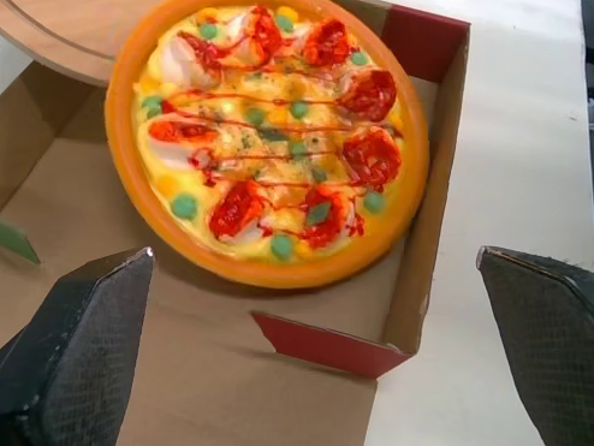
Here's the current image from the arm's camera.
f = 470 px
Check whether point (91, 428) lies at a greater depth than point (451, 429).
no

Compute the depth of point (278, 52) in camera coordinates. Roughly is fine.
roughly 26 centimetres

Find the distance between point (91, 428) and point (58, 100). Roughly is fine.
roughly 25 centimetres

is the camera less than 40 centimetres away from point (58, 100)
yes

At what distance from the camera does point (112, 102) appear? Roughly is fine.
roughly 23 centimetres

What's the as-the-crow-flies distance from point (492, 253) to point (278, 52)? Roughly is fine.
roughly 20 centimetres

